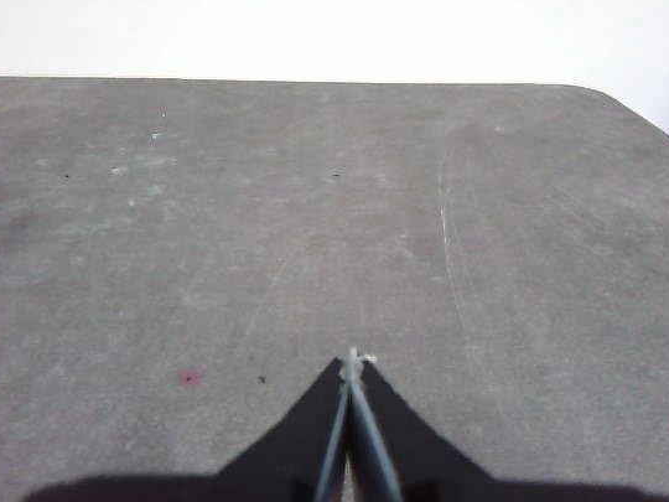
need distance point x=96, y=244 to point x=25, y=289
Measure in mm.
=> ~57 mm
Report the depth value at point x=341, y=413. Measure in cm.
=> It's 10.1 cm away.
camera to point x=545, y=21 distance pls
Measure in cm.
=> 68.7 cm or so.
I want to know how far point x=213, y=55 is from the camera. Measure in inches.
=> About 27.5 in.
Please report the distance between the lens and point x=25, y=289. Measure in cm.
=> That's 34.9 cm.
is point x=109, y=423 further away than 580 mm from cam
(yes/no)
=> no
